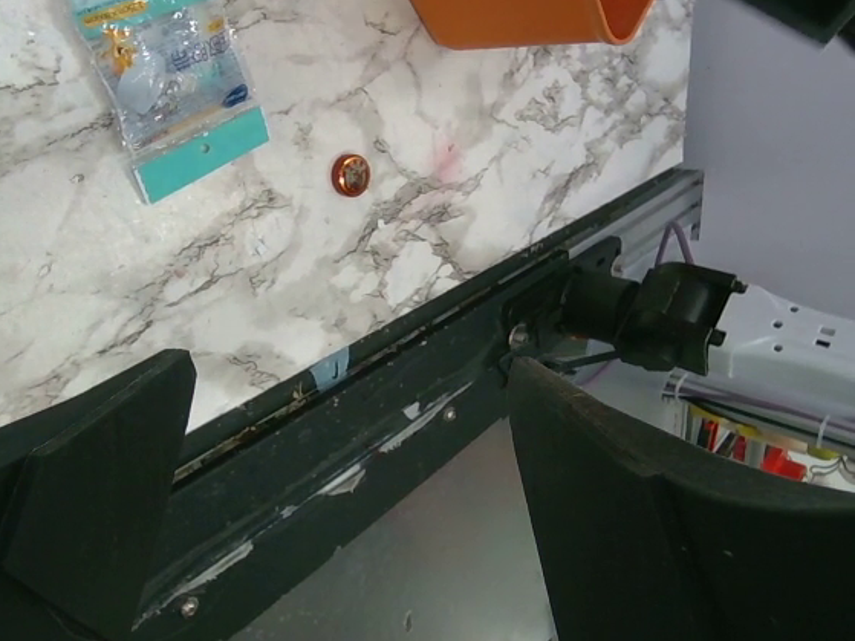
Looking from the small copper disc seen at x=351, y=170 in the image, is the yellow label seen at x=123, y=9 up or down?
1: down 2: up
2
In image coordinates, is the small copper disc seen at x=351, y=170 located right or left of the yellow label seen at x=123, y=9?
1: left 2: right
2
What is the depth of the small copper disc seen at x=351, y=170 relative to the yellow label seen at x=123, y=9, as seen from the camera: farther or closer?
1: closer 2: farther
2
